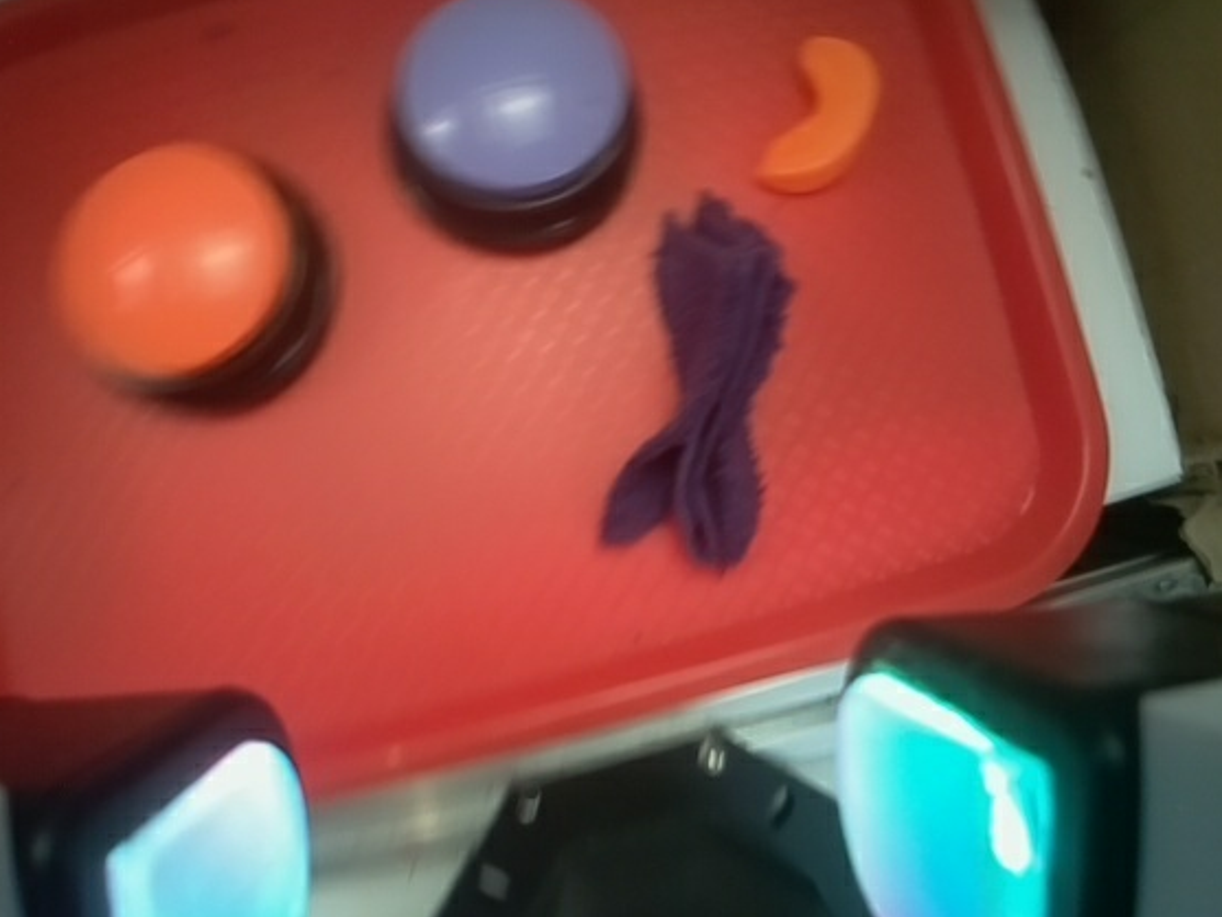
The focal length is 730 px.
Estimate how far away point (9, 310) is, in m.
0.246
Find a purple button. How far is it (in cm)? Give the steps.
Pixel: (512, 99)
Edges: (393, 100), (630, 100)
Span in the image = 630 - 393 = 237 px
Physical span: about 7.4 cm
Depth = focal length * physical span / span in the image = 730 * 7.4 / 237 = 22.8 cm
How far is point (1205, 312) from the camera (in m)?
0.254
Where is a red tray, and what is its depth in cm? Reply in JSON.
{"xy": [356, 621], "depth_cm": 24.5}
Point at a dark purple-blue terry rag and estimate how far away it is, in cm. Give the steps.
Pixel: (709, 389)
Edges: (678, 534), (741, 218)
Span in the image = sqrt((741 - 678)^2 + (534 - 218)^2) = 322 px
Physical span: about 11.4 cm
Depth = focal length * physical span / span in the image = 730 * 11.4 / 322 = 25.8 cm
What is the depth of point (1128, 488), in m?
0.266
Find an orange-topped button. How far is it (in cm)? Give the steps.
Pixel: (174, 266)
Edges: (71, 335), (275, 190)
Span in the image = sqrt((275 - 71)^2 + (335 - 190)^2) = 250 px
Physical span: about 7.8 cm
Depth = focal length * physical span / span in the image = 730 * 7.8 / 250 = 22.8 cm
